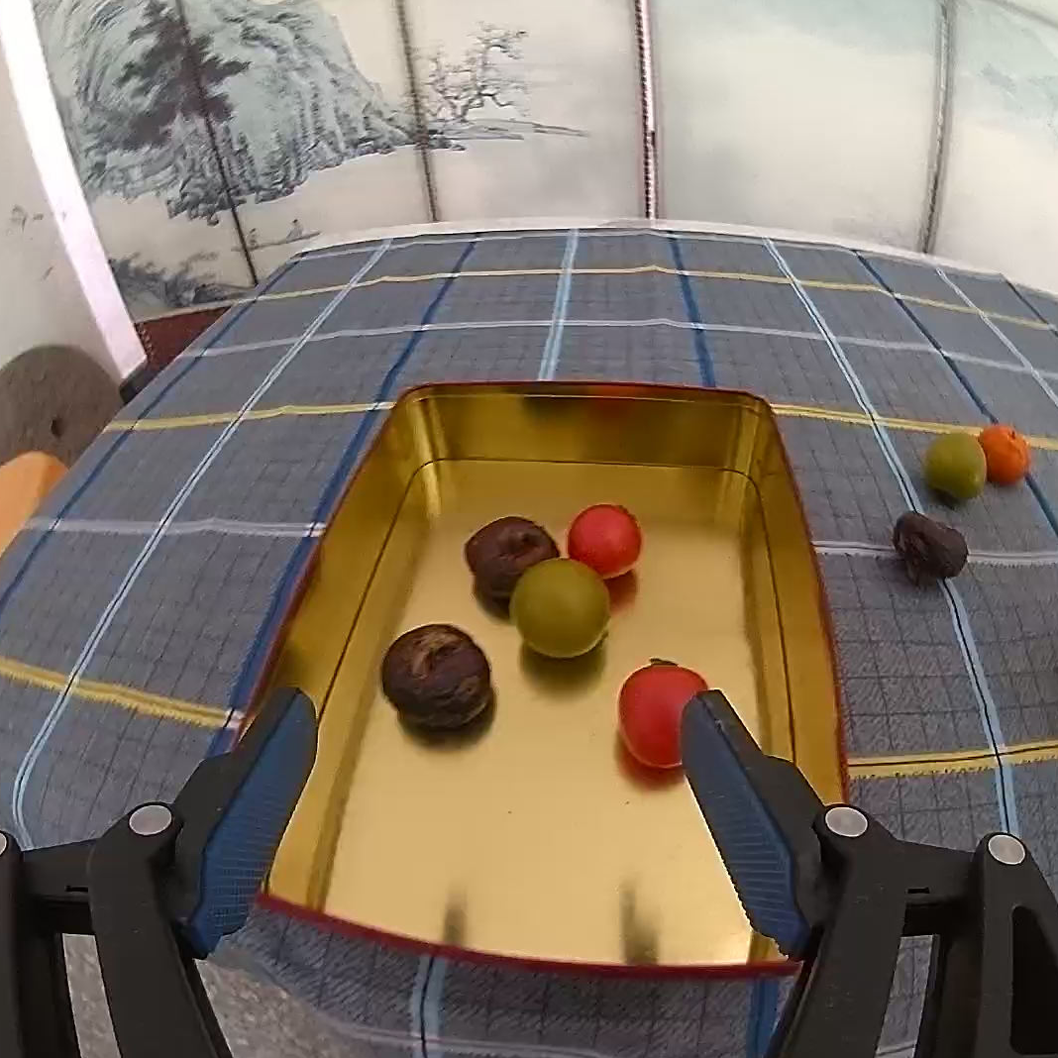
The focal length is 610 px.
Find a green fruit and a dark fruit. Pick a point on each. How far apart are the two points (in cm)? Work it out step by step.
Green fruit: at (561, 598), depth ≈ 21.3 cm
Dark fruit: at (434, 670), depth ≈ 20.4 cm
Difference in the image plane ≈ 5.0 cm
Depth difference = 21.3 - 20.4 = 0.9 cm
Total distance = sqrt(difference in the image plane^2 + depth difference^2) = sqrt(5.0^2 + 0.9^2) = 5.1 cm
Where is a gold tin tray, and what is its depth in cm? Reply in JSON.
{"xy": [517, 840], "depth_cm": 18.4}
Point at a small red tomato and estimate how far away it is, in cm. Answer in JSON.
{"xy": [654, 692], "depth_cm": 18.6}
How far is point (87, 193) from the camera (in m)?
1.17
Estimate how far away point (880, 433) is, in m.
0.31
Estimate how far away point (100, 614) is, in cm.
27.5
